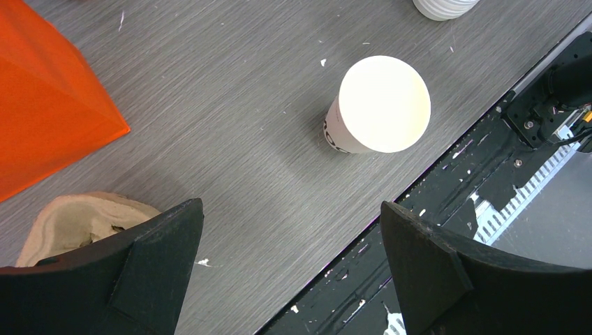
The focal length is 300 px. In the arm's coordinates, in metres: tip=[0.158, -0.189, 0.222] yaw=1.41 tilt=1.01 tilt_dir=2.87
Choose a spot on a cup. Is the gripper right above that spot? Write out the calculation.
Cup: pixel (377, 118)
Going straight down, the gripper lands at: (264, 207)
Offset right in the picture ≈ 0.092 m
Offset up in the picture ≈ 0.077 m
Picture right, in the arm's axes = (cos(yaw), sin(yaw)) = (cos(1.41), sin(1.41)) = (0.160, 0.987)
Picture up, in the arm's axes = (-sin(yaw), cos(yaw)) = (-0.987, 0.160)
Move = offset right × picture right + offset up × picture up = 0.092 × (0.160, 0.987) + 0.077 × (-0.987, 0.160) = (-0.061, 0.103) m
New position = tip + move = (0.158, -0.189) + (-0.061, 0.103) = (0.097, -0.086) m
Length of the move = √((-0.061)² + 0.103²) = 0.120 m
Lined up (within 0.02 m)? 0.120 ≥ 0.02, so no
